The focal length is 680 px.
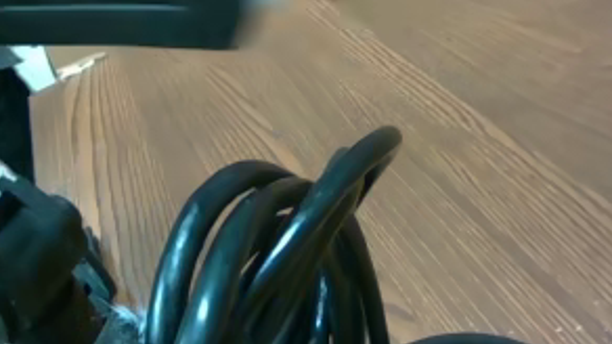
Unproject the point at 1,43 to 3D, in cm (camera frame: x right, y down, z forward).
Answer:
(-7.3, -3.1, 15.1)

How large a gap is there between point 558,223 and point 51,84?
2.394 ft

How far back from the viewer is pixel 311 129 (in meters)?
0.695

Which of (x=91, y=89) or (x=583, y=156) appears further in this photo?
(x=91, y=89)

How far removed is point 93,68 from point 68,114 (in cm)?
11.9

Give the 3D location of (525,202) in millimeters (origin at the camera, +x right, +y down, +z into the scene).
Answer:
(162, 21, 549)

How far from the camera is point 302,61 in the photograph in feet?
2.646

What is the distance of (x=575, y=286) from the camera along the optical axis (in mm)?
482

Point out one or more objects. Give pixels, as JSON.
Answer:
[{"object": "cables", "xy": [227, 252]}]

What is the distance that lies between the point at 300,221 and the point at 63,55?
3.122 feet

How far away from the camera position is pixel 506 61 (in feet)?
2.278

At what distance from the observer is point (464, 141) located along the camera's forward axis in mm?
620

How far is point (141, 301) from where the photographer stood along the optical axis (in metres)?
0.571

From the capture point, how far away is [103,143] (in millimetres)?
790

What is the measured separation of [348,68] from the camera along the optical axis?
30.11 inches

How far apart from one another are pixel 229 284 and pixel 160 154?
668 mm

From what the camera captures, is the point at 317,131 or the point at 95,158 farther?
the point at 95,158

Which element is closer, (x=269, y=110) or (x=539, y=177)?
(x=539, y=177)
